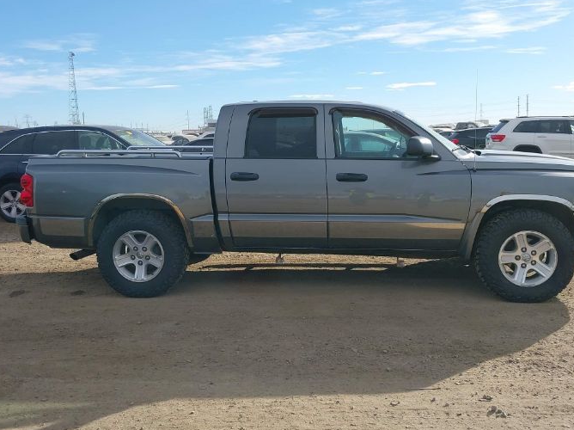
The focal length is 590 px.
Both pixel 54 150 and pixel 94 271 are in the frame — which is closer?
pixel 94 271

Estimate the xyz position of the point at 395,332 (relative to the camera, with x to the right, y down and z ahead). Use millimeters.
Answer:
(887, 955, 4771)

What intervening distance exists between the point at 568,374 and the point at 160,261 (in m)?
3.79

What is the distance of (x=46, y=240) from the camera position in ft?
20.0

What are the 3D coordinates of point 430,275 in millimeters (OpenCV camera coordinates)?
(1605, 679, 6526)

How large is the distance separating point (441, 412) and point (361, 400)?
0.49m

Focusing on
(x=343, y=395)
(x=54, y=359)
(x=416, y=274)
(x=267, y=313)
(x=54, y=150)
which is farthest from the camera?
(x=54, y=150)

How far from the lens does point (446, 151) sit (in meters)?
5.51

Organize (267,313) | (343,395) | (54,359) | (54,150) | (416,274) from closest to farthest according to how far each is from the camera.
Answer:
(343,395) < (54,359) < (267,313) < (416,274) < (54,150)

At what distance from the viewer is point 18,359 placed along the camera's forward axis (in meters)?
4.47

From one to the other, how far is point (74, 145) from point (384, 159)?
7.14 metres

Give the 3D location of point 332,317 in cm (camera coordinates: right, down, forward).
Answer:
(40, 90, 517)

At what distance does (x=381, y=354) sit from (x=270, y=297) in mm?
1709

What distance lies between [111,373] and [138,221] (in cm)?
200

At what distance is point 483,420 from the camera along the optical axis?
133 inches

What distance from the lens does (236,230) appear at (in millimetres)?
5770

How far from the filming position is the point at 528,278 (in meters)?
5.47

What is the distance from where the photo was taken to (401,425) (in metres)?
3.36

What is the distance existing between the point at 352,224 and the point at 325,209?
0.99ft

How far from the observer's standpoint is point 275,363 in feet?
14.0

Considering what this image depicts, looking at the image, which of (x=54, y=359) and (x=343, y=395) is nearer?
(x=343, y=395)

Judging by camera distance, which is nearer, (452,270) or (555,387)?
(555,387)

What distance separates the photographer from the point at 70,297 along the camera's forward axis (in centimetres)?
601
